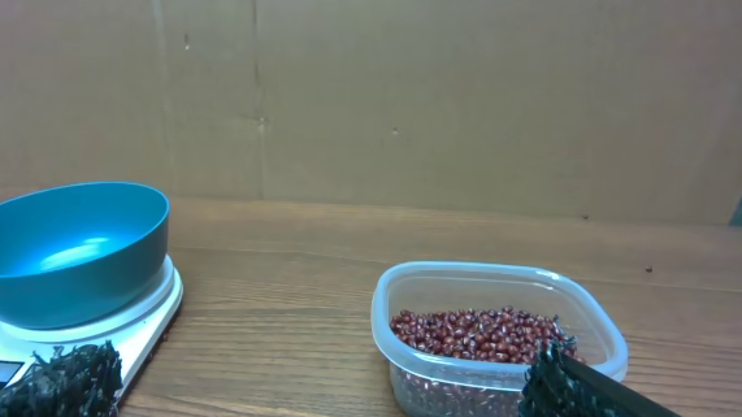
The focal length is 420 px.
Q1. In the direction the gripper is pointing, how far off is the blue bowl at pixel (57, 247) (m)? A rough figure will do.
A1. 0.28

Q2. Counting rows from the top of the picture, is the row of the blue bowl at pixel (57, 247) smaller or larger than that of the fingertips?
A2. smaller

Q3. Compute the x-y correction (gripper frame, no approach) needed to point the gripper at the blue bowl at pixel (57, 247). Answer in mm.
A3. left: 264; down: 128

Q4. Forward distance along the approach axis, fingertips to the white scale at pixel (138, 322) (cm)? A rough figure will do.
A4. 21

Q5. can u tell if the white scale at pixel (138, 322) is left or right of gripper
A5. left

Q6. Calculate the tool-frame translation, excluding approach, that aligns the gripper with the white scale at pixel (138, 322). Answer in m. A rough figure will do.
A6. left: 0.16; down: 0.16

